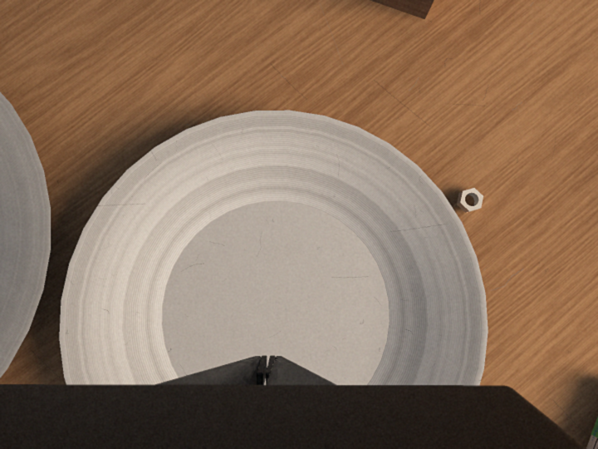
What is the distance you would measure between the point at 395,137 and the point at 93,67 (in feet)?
0.653

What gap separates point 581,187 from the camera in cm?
28.6

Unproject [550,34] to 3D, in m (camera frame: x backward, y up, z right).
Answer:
(-0.299, 0.124, 0.164)

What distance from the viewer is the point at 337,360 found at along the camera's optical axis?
26.8 cm

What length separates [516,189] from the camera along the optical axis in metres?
0.286

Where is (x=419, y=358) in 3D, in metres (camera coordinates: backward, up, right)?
(-0.262, -0.077, 0.069)

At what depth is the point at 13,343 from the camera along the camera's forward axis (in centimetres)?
25.2

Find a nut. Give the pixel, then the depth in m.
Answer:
[476,197], 0.281 m

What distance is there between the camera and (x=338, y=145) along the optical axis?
268 mm

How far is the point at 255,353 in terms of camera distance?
0.269 metres

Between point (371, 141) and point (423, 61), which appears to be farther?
point (423, 61)

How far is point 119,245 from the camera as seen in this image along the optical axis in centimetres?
26.4

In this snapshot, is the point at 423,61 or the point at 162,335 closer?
the point at 162,335

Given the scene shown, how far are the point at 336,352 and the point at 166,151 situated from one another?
153 millimetres

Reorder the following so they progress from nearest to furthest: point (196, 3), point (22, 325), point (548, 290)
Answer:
point (22, 325) < point (548, 290) < point (196, 3)

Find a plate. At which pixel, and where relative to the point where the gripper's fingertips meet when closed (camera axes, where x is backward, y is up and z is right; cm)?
(274, 262), offset (-13.2, 2.1, -0.5)

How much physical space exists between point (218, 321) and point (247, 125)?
11.6 cm

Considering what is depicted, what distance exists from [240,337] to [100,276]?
0.285ft

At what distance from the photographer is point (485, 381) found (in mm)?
271
